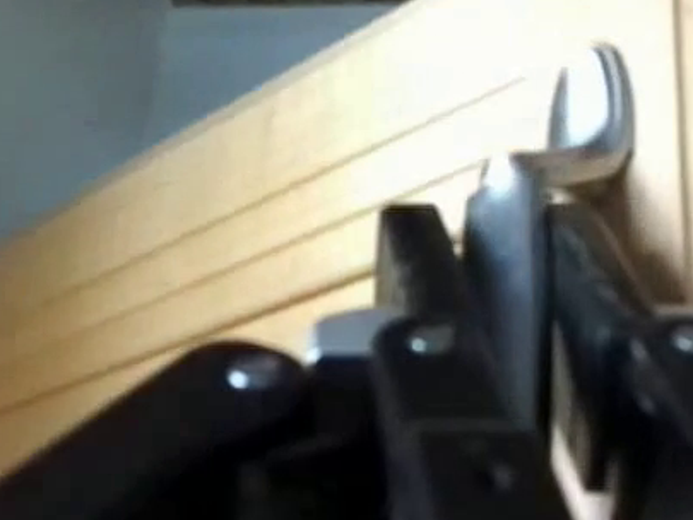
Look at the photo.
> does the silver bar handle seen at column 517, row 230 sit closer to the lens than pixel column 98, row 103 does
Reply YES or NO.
YES.
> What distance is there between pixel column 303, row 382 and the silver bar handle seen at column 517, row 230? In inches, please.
2.0 inches.
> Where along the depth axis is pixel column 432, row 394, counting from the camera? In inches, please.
4.7 inches.
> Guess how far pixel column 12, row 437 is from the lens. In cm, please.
30.4 centimetres.
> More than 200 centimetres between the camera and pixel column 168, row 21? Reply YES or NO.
NO.
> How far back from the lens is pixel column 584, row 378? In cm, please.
15.4 centimetres.
